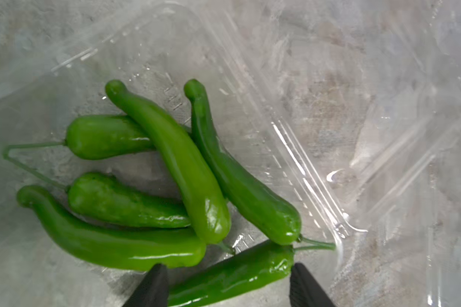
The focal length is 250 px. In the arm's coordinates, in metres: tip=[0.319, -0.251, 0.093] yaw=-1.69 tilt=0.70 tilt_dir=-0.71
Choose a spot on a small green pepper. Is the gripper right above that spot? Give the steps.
Small green pepper: at (104, 200)
Where the gripper would land: (195, 237)
Error right in the image ≈ -0.045 m
Error up in the image ≈ 0.020 m
Image right, in the arm's axes = (cos(yaw), sin(yaw)) = (cos(-1.69), sin(-1.69)) = (-0.119, -0.993)
Image up, in the arm's axes = (-sin(yaw), cos(yaw)) = (0.993, -0.119)
Move = error right · image right + error up · image up = -0.045 · (-0.119, -0.993) + 0.020 · (0.993, -0.119) = (0.025, 0.042) m
Target = tip + move = (0.319, -0.251) + (0.025, 0.042) = (0.344, -0.209) m
Distance to move = √(0.025² + 0.042²) = 0.049 m
Lined up (within 0.02 m)? 0.049 ≥ 0.02, so no
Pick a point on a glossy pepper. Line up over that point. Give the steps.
Glossy pepper: at (201, 194)
Where the gripper would land: (195, 237)
Error right in the image ≈ 0.001 m
Error up in the image ≈ 0.022 m
Image right, in the arm's axes = (cos(yaw), sin(yaw)) = (cos(-1.69), sin(-1.69)) = (-0.119, -0.993)
Image up, in the arm's axes = (-sin(yaw), cos(yaw)) = (0.993, -0.119)
Move = error right · image right + error up · image up = 0.001 · (-0.119, -0.993) + 0.022 · (0.993, -0.119) = (0.022, -0.004) m
Target = tip + move = (0.319, -0.251) + (0.022, -0.004) = (0.341, -0.255) m
Distance to move = √(0.022² + (-0.004)²) = 0.022 m
Already lined up (within 0.02 m)? 0.022 ≥ 0.02, so no
